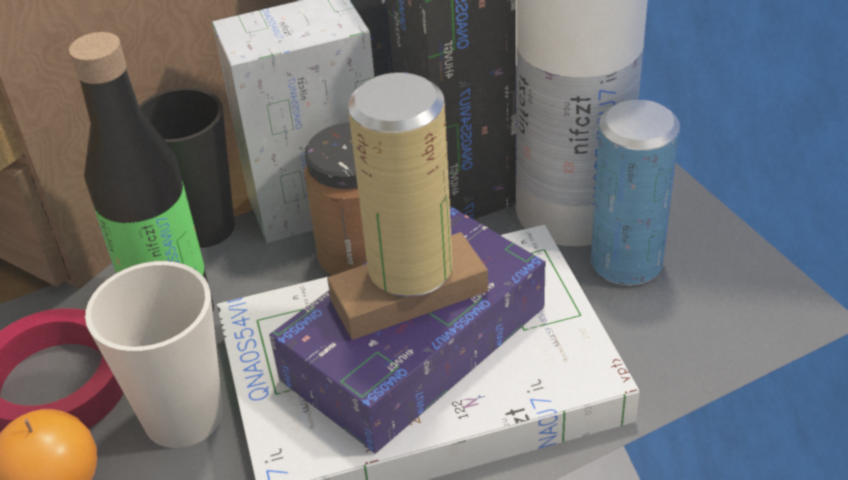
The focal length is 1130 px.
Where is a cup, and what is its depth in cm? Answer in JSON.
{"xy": [170, 368], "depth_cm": 67.8}
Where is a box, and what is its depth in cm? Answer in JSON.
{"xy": [289, 96], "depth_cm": 80.3}
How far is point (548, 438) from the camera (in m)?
0.720
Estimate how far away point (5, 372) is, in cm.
79.2
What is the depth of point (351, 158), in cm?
78.4
